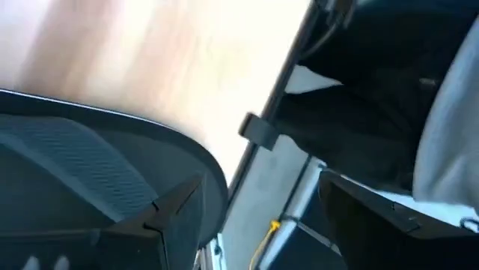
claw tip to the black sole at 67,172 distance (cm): 8.7
